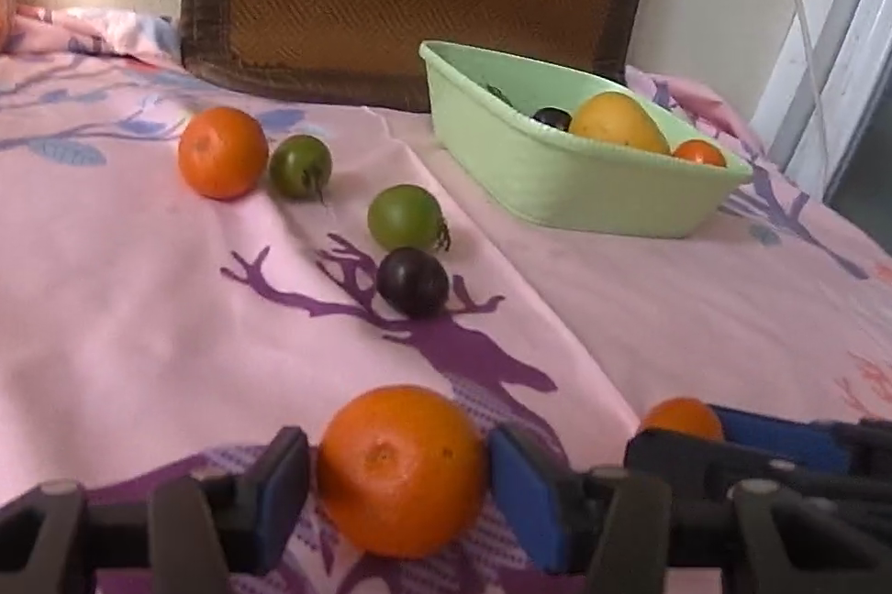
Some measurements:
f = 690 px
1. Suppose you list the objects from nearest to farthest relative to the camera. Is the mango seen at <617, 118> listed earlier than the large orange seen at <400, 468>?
no
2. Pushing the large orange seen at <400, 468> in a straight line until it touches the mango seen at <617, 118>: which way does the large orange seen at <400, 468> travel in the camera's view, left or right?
right
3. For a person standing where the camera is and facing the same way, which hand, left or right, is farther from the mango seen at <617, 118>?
left
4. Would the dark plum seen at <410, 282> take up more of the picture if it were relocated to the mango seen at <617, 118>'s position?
no
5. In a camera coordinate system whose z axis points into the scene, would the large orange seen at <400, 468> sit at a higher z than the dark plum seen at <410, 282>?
no
